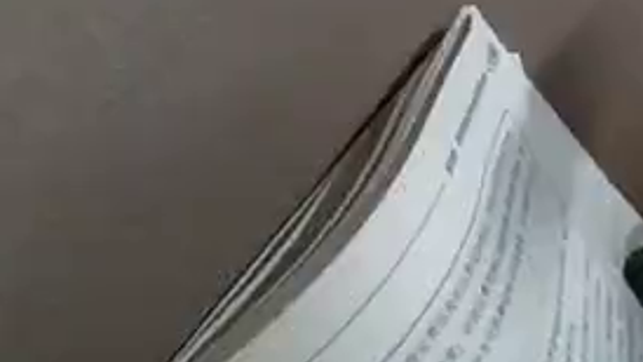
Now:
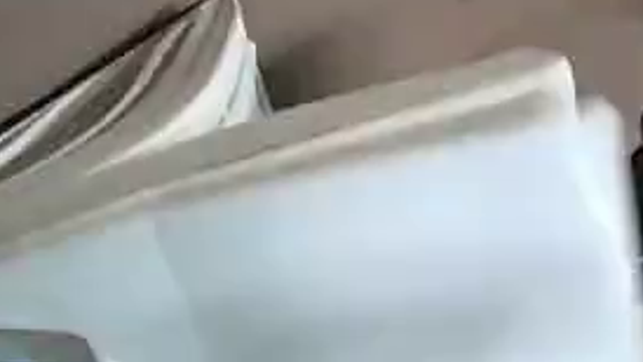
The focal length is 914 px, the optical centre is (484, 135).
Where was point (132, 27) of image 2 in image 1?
[394, 77]
